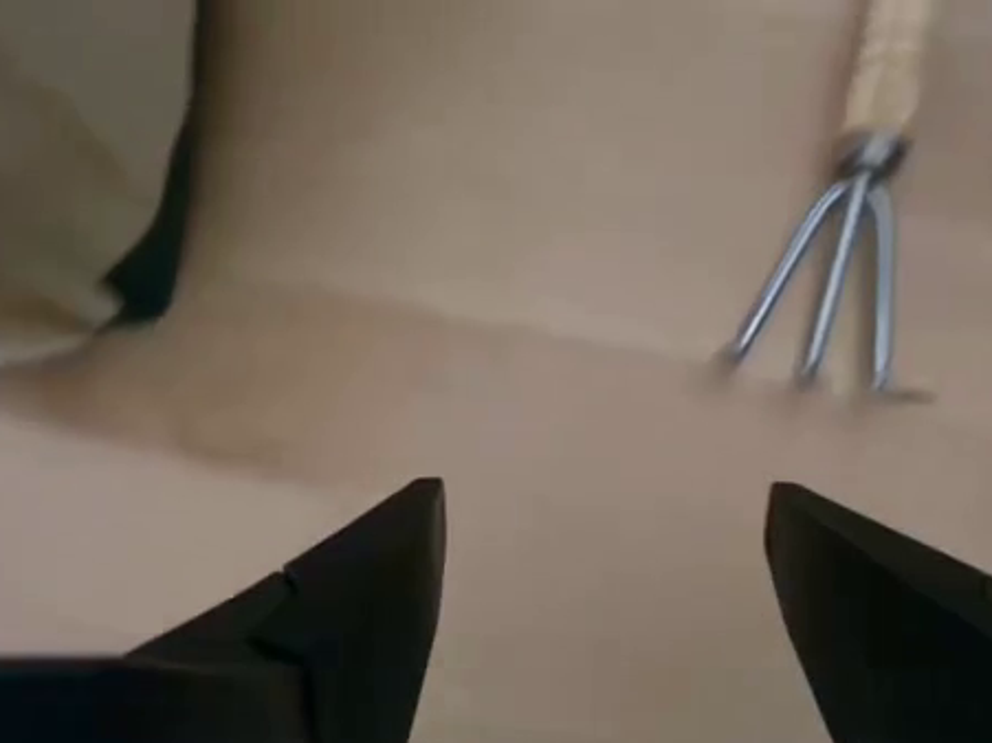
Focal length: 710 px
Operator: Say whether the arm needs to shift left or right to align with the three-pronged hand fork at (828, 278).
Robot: right
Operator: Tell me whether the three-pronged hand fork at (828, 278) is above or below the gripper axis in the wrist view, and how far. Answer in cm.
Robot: up: 2.2
